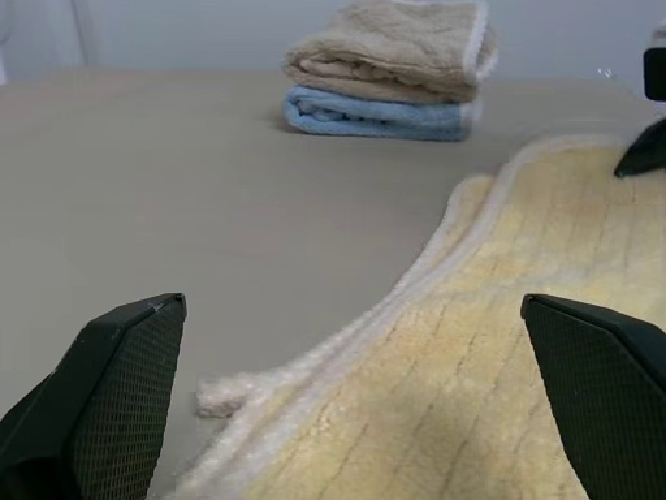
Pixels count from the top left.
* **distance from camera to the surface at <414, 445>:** 13.3 centimeters
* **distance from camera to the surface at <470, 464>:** 12.9 centimeters
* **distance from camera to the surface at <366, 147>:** 39.4 centimeters
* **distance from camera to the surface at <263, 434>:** 13.7 centimeters
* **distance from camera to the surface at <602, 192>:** 28.6 centimeters
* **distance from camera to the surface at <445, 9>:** 41.8 centimeters
